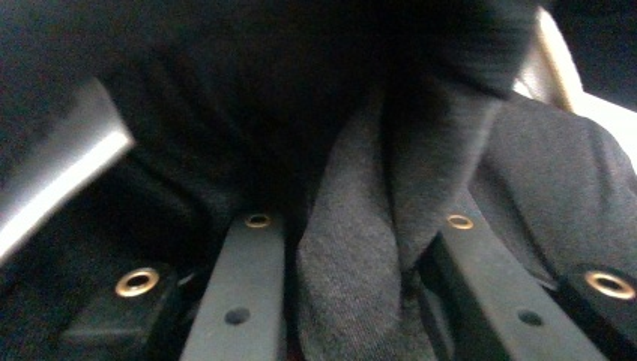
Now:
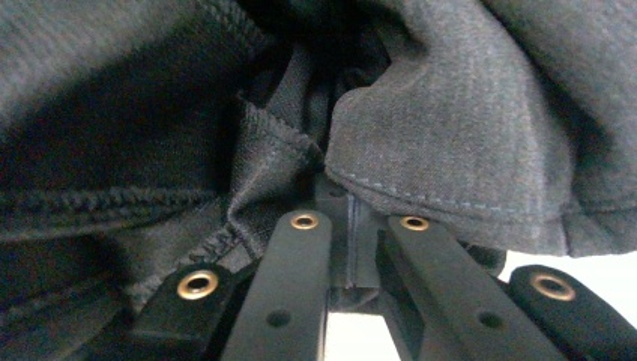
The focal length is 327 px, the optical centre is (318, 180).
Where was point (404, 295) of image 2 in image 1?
on the gripper
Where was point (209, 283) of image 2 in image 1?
on the gripper
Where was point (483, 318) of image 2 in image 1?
on the gripper
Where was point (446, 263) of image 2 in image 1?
on the gripper
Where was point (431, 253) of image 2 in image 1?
on the gripper
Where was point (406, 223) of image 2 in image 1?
on the gripper
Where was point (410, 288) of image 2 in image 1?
on the gripper
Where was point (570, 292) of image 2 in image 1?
on the gripper
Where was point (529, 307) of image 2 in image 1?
on the gripper
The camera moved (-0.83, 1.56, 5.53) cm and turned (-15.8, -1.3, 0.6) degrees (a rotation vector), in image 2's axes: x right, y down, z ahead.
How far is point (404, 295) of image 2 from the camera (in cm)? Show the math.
Same point in image 1: it moves with the camera, so can't triangulate
Depth ≈ 7.1 cm
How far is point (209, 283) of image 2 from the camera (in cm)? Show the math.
Same point in image 1: it moves with the camera, so can't triangulate
Depth ≈ 6.1 cm
